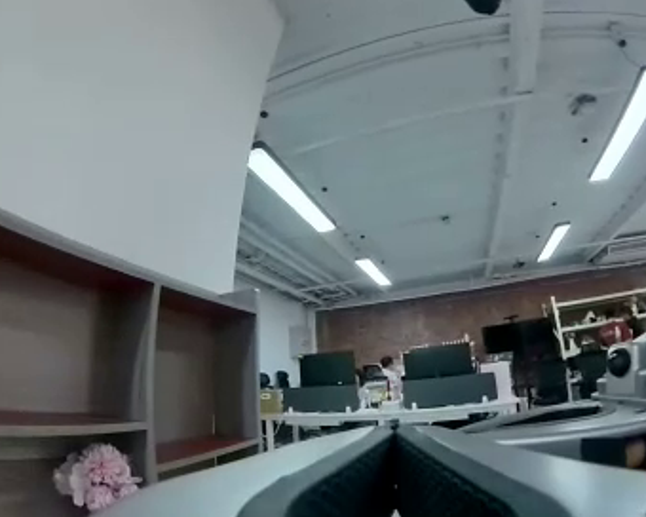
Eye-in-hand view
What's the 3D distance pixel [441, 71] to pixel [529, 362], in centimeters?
431.8 centimeters
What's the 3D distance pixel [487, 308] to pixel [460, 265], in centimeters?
88.0 centimeters
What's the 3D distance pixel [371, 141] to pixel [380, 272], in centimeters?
232.1 centimeters
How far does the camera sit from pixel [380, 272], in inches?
167.4 inches
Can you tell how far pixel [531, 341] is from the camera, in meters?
3.719 meters
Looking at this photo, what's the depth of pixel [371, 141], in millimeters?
2317 millimeters
